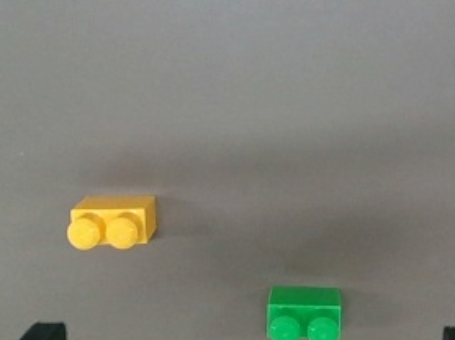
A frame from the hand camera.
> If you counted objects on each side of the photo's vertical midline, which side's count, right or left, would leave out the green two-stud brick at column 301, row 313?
Left
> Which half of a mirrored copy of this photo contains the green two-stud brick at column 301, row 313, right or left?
Left
